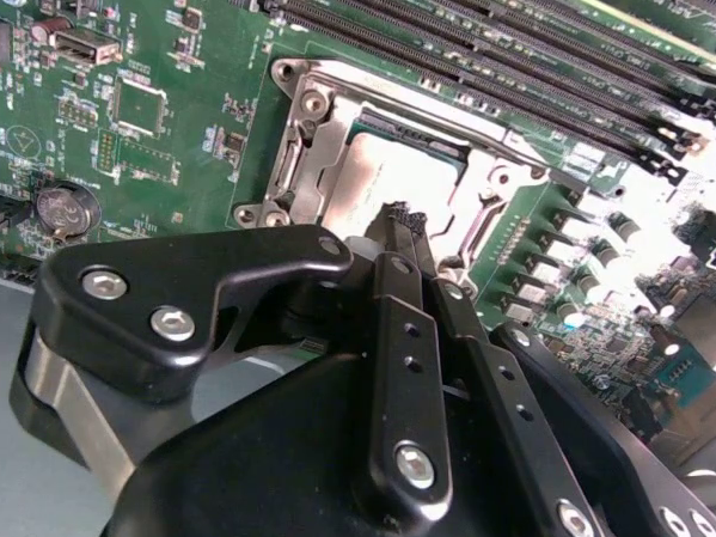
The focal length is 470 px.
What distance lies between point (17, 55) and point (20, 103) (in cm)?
1.6

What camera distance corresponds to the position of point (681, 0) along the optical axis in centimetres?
13.9

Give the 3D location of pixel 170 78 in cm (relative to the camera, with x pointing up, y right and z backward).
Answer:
(6.4, -6.3, -15.8)

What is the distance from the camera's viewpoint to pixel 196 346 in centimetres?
7.1

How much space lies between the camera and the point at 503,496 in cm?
7.4

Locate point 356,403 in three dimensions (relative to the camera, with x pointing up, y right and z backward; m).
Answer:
(-0.023, 0.000, -0.080)

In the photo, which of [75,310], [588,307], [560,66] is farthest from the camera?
[588,307]

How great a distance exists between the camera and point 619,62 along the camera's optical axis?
5.65 inches

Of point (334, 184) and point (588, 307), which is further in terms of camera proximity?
point (588, 307)

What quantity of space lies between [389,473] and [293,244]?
0.06 m

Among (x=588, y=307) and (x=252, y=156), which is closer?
(x=252, y=156)

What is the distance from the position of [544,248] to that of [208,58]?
0.450 feet

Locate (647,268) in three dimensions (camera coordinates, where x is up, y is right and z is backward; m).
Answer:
(0.000, 0.116, -0.187)

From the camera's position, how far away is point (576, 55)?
5.69 inches

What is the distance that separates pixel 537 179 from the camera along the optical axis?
0.17m

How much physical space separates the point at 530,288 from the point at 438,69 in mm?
91

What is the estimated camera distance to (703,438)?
197mm

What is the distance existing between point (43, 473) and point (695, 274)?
0.26m

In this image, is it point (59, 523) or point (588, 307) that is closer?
point (59, 523)

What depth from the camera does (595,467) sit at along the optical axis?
0.10m

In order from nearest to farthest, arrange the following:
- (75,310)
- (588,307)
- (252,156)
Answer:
(75,310)
(252,156)
(588,307)

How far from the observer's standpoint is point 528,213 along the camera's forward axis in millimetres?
177

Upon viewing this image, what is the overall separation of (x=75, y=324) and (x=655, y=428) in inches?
8.85
